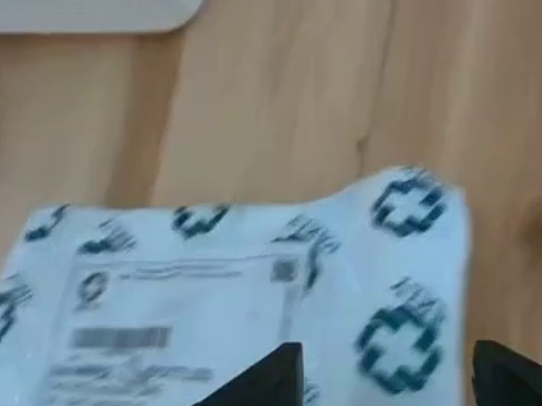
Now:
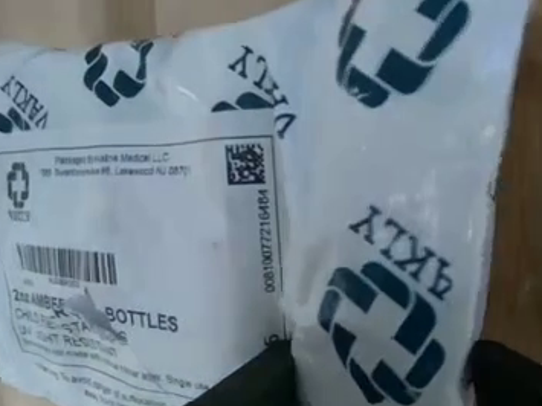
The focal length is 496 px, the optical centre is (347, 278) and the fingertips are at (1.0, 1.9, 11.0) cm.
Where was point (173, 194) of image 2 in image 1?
[229, 288]
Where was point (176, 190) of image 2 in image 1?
[232, 285]
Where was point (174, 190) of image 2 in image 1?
[231, 285]
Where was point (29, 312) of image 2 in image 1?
[65, 382]
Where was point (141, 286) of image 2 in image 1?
[187, 347]
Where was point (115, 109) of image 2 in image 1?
[191, 240]
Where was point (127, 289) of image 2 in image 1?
[174, 350]
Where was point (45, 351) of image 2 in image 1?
out of view
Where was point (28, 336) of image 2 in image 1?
[52, 405]
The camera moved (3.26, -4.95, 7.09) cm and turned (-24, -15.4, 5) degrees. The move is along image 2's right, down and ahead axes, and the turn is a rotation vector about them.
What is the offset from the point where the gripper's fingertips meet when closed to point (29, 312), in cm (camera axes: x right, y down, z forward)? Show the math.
In image 1: (65, 382)
Lens distortion: small
With the camera's turn undone = (65, 382) rotated by (24, 15.4, -5) degrees = (224, 187)
Shift in x = 224 - 29 = 195 px
Pixels from centre = 224 - 347 = -123 px
Depth = (focal length * move right - pixels from centre * move ahead) / shift = (496 * 3.26 - (-123) * 7.09) / 195 = (1616.96 - (-872.07)) / 195 = 2489.03 / 195 = 12.8 cm
Right of the camera = (x - centre x) * depth / focal length = (29 - 347) * 12.8 / 496 = -8.2 cm
Down from the camera = (y - centre y) * depth / focal length = (312 - 278) * 12.8 / 496 = 0.9 cm
From the fingertips = (right, down, depth) - fingertips = (-8.2, 0.9, 12.8) - (1.0, 1.9, 11.0) = (-9.2, -1.0, 1.8) cm
Between the fingers? no
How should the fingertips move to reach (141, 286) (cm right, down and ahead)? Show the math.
In image 1: (187, 347)
Lens distortion: small
With the camera's turn undone = (187, 347) rotated by (24, 15.4, -5) degrees = (322, 144)
Shift in x = 322 - 141 = 181 px
Pixels from centre = 322 - 347 = -25 px
Depth = (focal length * move right - pixels from centre * move ahead) / shift = (496 * 3.26 - (-25) * 7.09) / 181 = (1616.96 - (-177.25)) / 181 = 1794.21 / 181 = 9.9 cm
Right of the camera = (x - centre x) * depth / focal length = (141 - 347) * 9.9 / 496 = -4.1 cm
Down from the camera = (y - centre y) * depth / focal length = (286 - 278) * 9.9 / 496 = 0.2 cm
From the fingertips = (right, down, depth) - fingertips = (-4.1, 0.2, 9.9) - (1.0, 1.9, 11.0) = (-5.1, -1.7, -1.1) cm
Between the fingers? no
